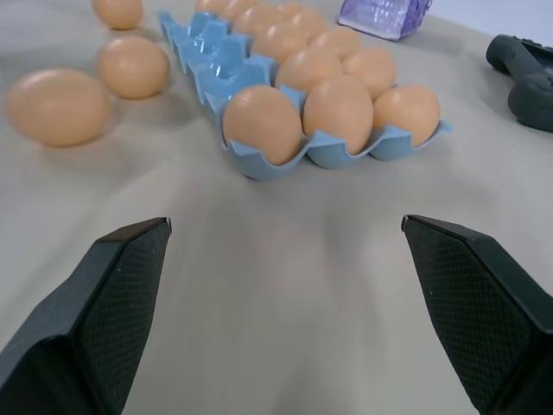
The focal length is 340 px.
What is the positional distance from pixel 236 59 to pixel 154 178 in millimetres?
122

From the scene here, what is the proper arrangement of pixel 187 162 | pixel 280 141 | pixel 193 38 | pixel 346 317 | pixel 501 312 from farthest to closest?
pixel 193 38 → pixel 187 162 → pixel 280 141 → pixel 346 317 → pixel 501 312

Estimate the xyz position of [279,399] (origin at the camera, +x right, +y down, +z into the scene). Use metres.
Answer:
(0.003, 0.062, 0.107)

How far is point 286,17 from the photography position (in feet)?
1.001

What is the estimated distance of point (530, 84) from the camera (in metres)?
0.304

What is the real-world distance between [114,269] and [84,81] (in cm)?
15.9

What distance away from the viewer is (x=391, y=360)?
120 mm

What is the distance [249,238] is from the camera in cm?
15.7

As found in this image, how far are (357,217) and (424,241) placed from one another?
0.086 meters

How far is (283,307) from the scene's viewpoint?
0.132 m

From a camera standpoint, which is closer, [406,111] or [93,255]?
[93,255]

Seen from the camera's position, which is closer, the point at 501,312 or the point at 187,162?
the point at 501,312

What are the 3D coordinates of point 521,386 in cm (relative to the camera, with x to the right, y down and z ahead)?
(4.4, 3.2, 5.9)

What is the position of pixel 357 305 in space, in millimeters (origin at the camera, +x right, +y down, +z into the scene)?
(35, 40, 137)

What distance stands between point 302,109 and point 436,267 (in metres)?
0.136

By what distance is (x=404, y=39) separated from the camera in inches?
19.42

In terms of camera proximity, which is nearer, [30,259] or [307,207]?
[30,259]

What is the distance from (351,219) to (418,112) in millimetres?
80

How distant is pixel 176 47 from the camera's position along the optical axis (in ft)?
0.870

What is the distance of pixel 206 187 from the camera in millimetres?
181

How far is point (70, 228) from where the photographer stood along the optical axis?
148 mm

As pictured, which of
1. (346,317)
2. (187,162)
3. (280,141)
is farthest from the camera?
(187,162)

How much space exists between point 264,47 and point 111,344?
22.3cm
